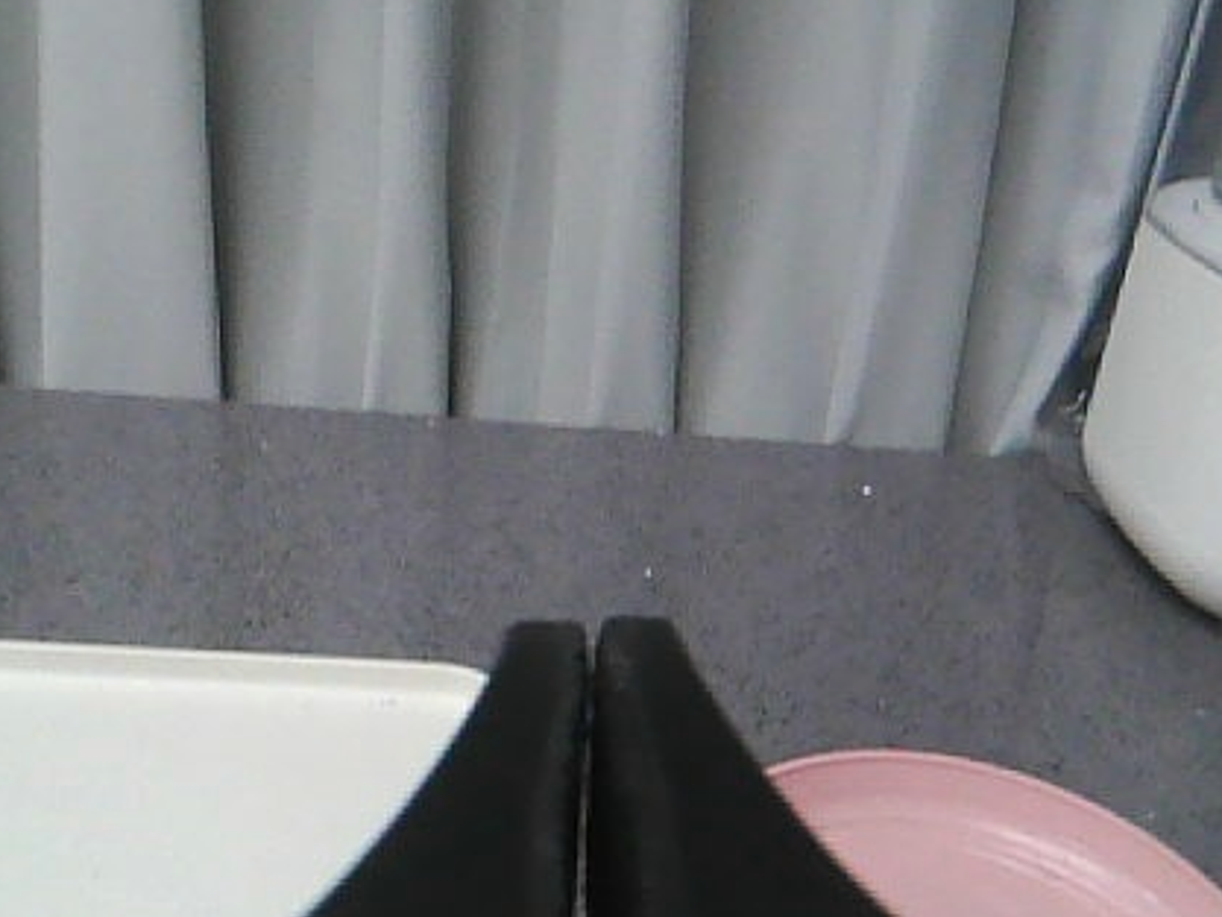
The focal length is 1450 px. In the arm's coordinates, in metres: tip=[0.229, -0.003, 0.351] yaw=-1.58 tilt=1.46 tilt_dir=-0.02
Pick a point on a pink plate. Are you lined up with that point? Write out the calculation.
Pink plate: pixel (1068, 909)
Where the gripper would land, going straight down: below the image
Gap right in the image ≈ 0.179 m
Gap up in the image ≈ 0.251 m
Image right, in the arm's axes = (cos(yaw), sin(yaw)) = (cos(-1.58), sin(-1.58)) = (-0.009, -1.000)
Image up, in the arm's axes = (-sin(yaw), cos(yaw)) = (1.000, -0.009)
Move = gap right × image right + gap up × image up = 0.179 × (-0.009, -1.000) + 0.251 × (1.000, -0.009) = (0.249, -0.181) m
Target = tip + move = (0.229, -0.003) + (0.249, -0.181) = (0.478, -0.184) m
Distance to move = √(0.249² + (-0.181)²) = 0.308 m
Lined up (within 0.02 m)? 0.308 ≥ 0.02, so no
